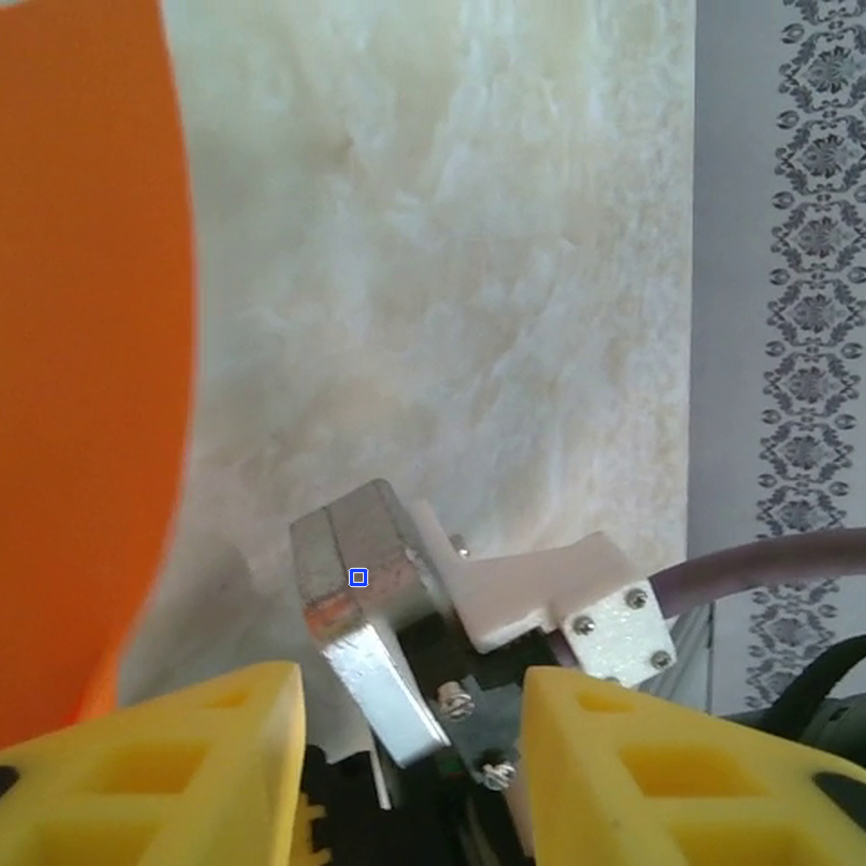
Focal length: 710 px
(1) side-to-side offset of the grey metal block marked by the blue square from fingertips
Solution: Left by 9 millimeters
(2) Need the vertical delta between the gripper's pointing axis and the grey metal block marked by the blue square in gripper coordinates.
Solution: Up by 1 millimeter
